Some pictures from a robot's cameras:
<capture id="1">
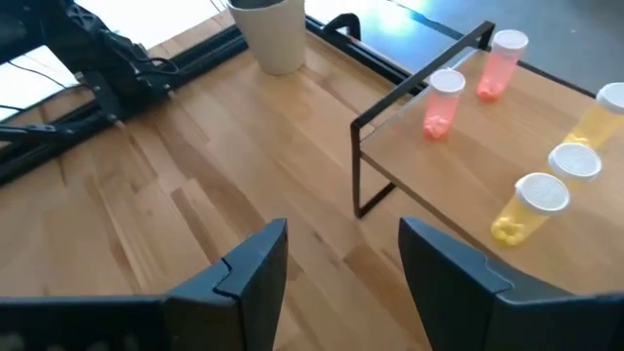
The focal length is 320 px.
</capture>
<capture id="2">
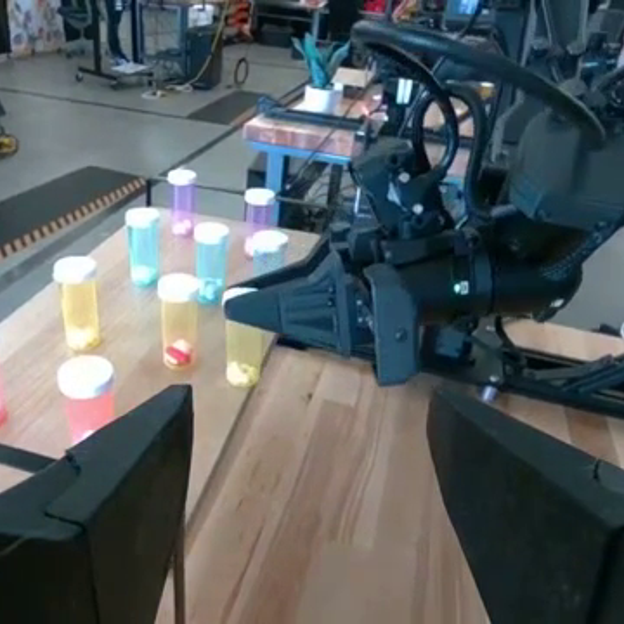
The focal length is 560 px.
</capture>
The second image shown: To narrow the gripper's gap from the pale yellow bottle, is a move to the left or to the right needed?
left
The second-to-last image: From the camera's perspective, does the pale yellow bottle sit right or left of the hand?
right
